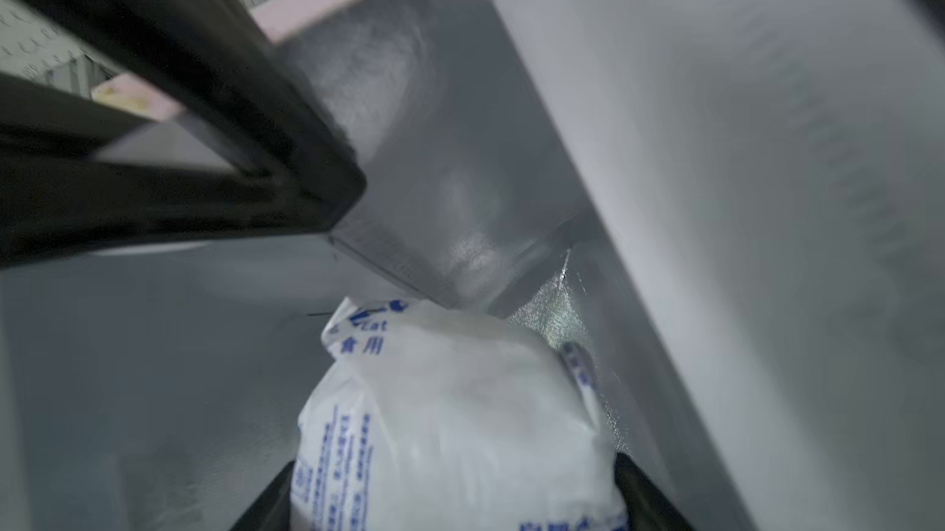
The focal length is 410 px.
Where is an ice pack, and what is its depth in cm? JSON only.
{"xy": [456, 459], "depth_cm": 6.7}
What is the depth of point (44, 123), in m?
0.06
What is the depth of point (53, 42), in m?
0.48
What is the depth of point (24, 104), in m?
0.06
